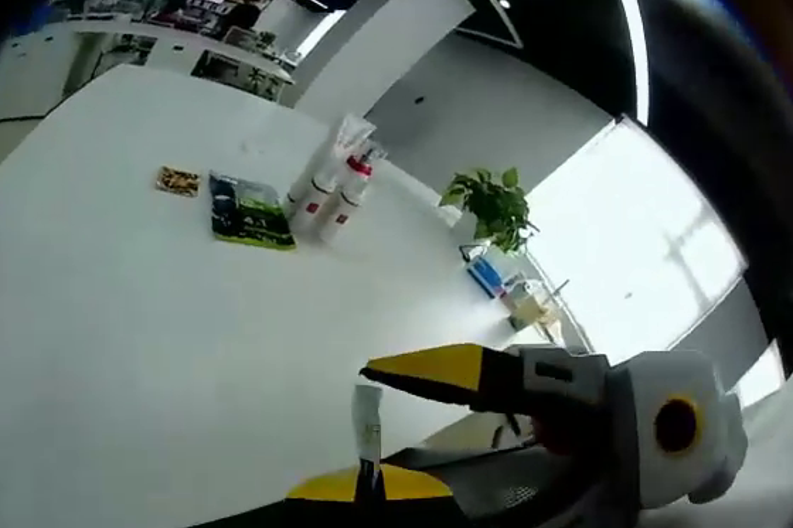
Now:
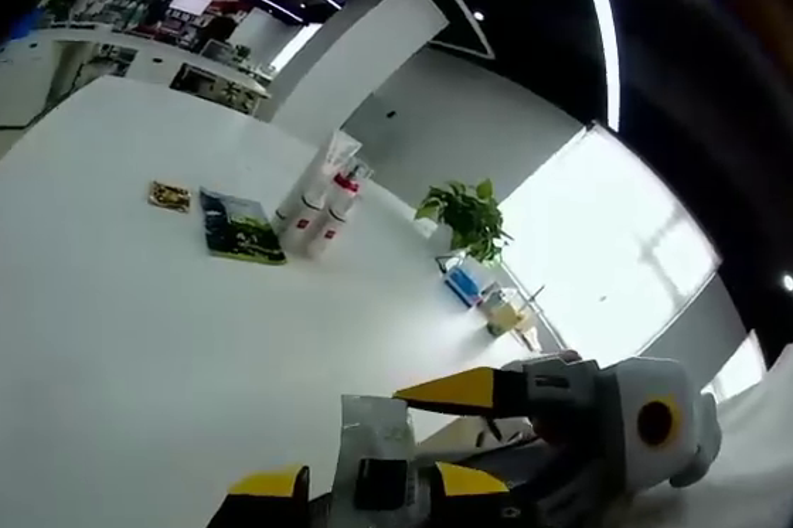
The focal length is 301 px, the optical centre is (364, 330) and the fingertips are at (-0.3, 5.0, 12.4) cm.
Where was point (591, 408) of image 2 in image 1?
[600, 408]
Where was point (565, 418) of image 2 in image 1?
[571, 420]
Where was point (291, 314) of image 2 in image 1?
[296, 300]
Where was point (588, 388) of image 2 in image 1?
[597, 385]
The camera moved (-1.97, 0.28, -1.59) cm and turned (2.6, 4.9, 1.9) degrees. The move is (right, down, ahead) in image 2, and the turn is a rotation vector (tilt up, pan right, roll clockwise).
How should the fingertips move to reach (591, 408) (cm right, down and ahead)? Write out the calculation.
Match in image 1: (600, 408)
Lens distortion: too large to triangulate
Depth ~ 13.3 cm
Right of the camera ~ 13.1 cm
Down from the camera ~ 4.5 cm
From the fingertips = (right, down, depth) - fingertips = (13.1, 4.5, 13.3) - (-0.3, 5.0, 12.4) = (13.4, -0.5, 0.9) cm
Between the fingers? no
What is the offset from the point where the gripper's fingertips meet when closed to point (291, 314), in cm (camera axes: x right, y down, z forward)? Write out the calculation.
Match in image 1: (296, 300)
Lens distortion: small
With the camera's turn undone = (296, 300) rotated by (-2.6, -4.9, -1.9) degrees = (268, 316)
Shift in x = 268 - 291 = -23 px
Pixels from centre = 268 - 364 = -96 px
Depth = (focal length * move right - pixels from centre * move ahead) / shift = (301 * (-1.97) - (-96) * (-1.59)) / (-23) = (-592.97 - 152.64) / (-23) = -745.61 / (-23) = 32.4 cm
Right of the camera ~ -8.1 cm
Down from the camera ~ -1.7 cm
From the fingertips = (right, down, depth) - fingertips = (-8.1, -1.7, 32.4) - (-0.3, 5.0, 12.4) = (-7.8, -6.7, 20.0) cm
Between the fingers? no
